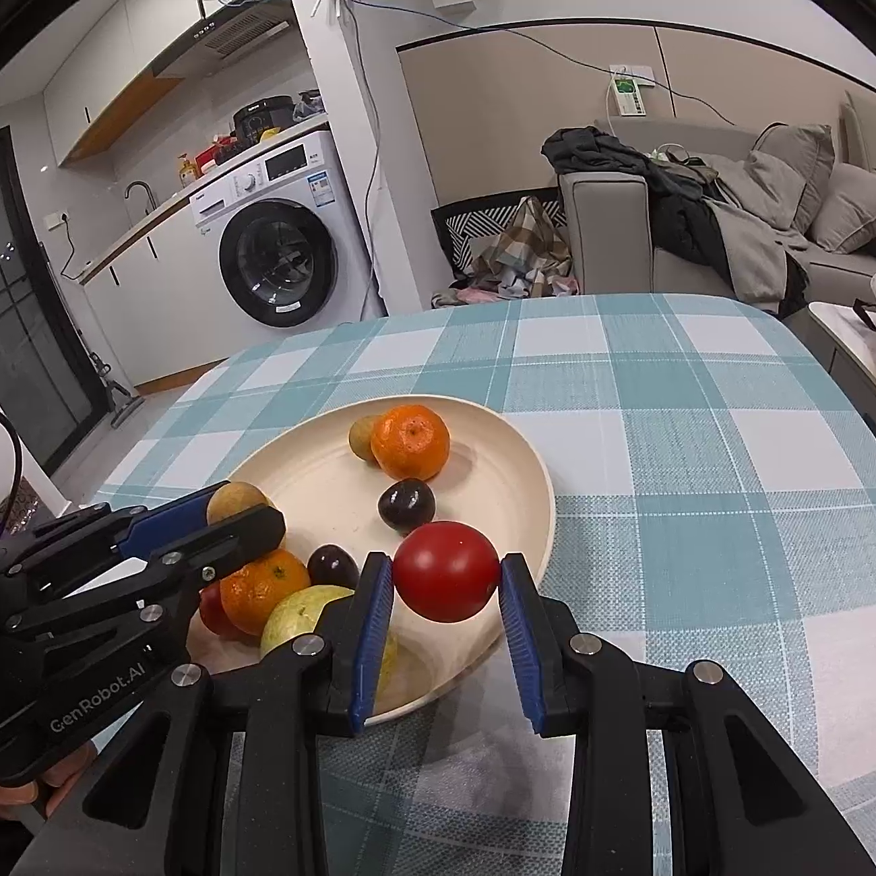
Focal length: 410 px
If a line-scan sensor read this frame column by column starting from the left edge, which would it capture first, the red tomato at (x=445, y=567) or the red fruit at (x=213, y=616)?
The red fruit.
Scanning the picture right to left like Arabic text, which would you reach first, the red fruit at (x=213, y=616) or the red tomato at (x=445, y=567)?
The red tomato.
